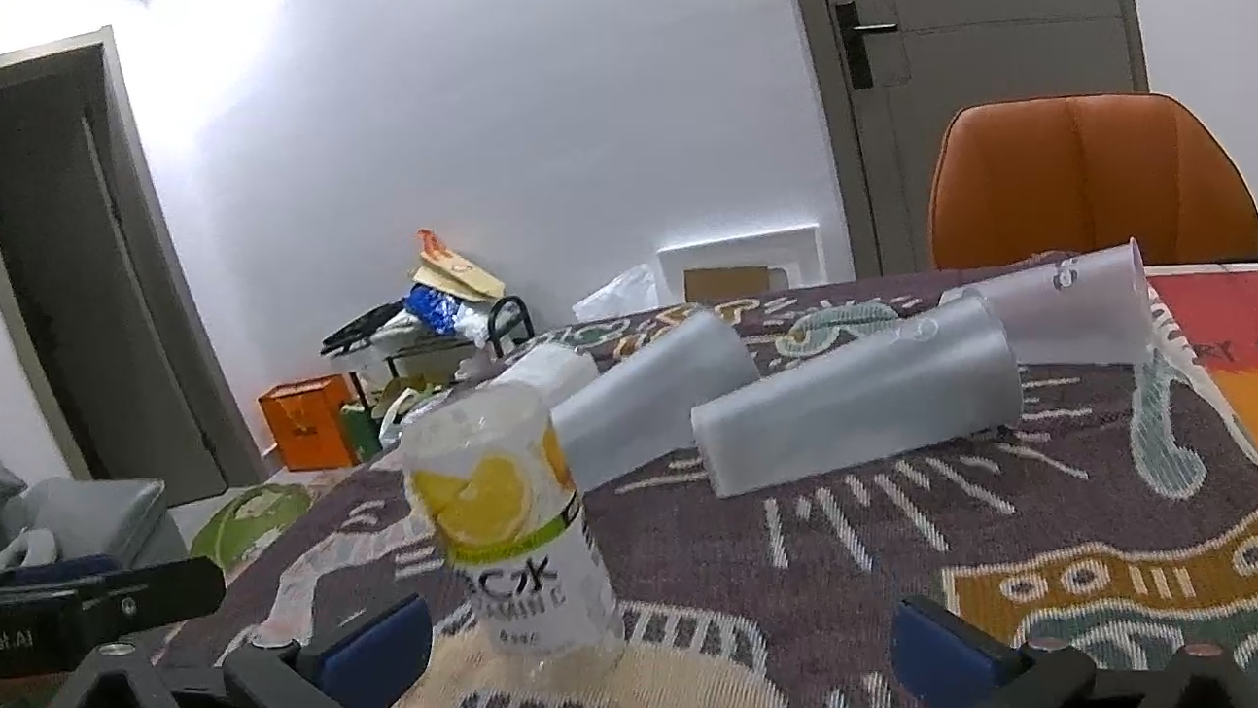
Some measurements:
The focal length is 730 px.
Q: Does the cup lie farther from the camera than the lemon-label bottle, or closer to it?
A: farther
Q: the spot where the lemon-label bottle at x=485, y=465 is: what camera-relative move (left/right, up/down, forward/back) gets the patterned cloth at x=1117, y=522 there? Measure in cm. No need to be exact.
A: 28 cm left, 3 cm up, 4 cm back
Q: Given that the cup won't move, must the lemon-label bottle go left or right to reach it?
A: right
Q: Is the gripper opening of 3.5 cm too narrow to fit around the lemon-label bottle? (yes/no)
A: yes
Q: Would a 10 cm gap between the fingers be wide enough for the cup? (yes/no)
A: yes
